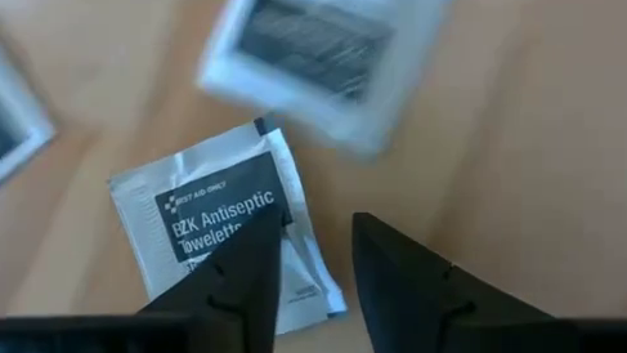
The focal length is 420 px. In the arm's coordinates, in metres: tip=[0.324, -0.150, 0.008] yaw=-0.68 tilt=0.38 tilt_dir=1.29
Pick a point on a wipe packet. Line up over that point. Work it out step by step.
Wipe packet: pixel (216, 220)
Spot straight below the gripper: (316, 229)
Offset right in the image ≈ -0.027 m
Offset up in the image ≈ 0.001 m
Image right, in the arm's axes = (cos(yaw), sin(yaw)) = (cos(-0.68), sin(-0.68)) = (0.778, -0.629)
Image up, in the arm's axes = (-sin(yaw), cos(yaw)) = (0.629, 0.778)
Move = offset right × image right + offset up × image up = -0.027 × (0.778, -0.629) + 0.001 × (0.629, 0.778) = (-0.020, 0.018) m
Goal = tip + move = (0.324, -0.150) + (-0.020, 0.018) = (0.304, -0.132) m
Length of the move = √((-0.020)² + 0.018²) = 0.027 m
Lined up before the move (within 0.02 m)? 0.027 ≥ 0.02, so no
